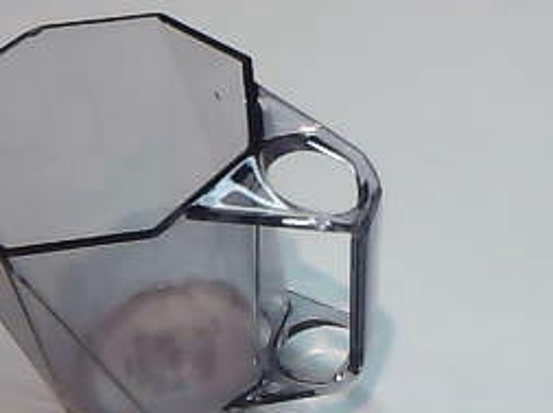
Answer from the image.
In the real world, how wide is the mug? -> roughly 0.089m
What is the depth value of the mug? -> roughly 0.276m
